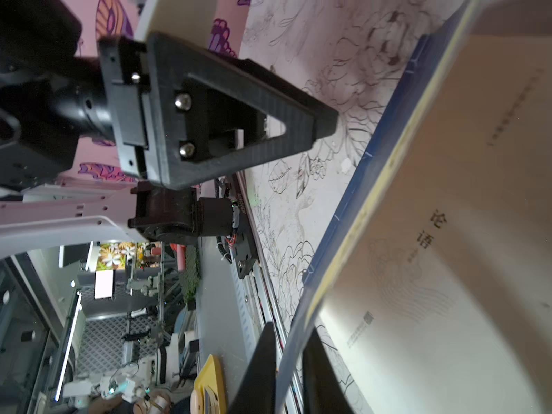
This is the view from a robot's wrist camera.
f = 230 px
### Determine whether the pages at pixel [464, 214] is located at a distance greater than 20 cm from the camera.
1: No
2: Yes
1

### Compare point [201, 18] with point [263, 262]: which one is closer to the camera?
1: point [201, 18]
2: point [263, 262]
1

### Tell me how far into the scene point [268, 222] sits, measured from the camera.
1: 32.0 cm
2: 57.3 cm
1

